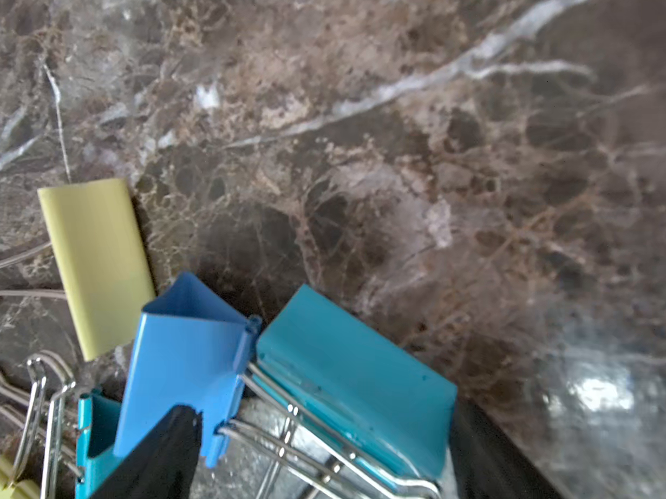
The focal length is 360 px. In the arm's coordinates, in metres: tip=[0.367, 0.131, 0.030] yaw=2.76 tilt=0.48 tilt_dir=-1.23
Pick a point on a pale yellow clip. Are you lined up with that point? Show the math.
Pale yellow clip: at (95, 263)
Going straight down, the gripper lands at: (340, 389)
Error right in the picture ≈ -0.074 m
Error up in the picture ≈ 0.035 m
Picture right, in the arm's axes = (cos(yaw), sin(yaw)) = (cos(2.76), sin(2.76)) = (-0.928, 0.372)
Picture up, in the arm's axes = (-sin(yaw), cos(yaw)) = (-0.372, -0.928)
Move = error right × picture right + error up × picture up = -0.074 × (-0.928, 0.372) + 0.035 × (-0.372, -0.928) = (0.056, -0.060) m
Goal = tip + move = (0.367, 0.131) + (0.056, -0.060) = (0.423, 0.071) m
Distance to move = √(0.056² + (-0.060)²) = 0.082 m
Lined up (within 0.02 m)? 0.082 ≥ 0.02, so no
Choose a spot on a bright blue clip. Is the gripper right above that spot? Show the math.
Bright blue clip: at (184, 359)
Going straight down, the gripper lands at: (340, 389)
Error right in the picture ≈ -0.040 m
Error up in the picture ≈ 0.013 m
Picture right, in the arm's axes = (cos(yaw), sin(yaw)) = (cos(2.76), sin(2.76)) = (-0.928, 0.372)
Picture up, in the arm's axes = (-sin(yaw), cos(yaw)) = (-0.372, -0.928)
Move = error right × picture right + error up × picture up = -0.040 × (-0.928, 0.372) + 0.013 × (-0.372, -0.928) = (0.032, -0.027) m
Goal = tip + move = (0.367, 0.131) + (0.032, -0.027) = (0.399, 0.104) m
Distance to move = √(0.032² + (-0.027)²) = 0.042 m
Lined up (within 0.02 m)? 0.042 ≥ 0.02, so no
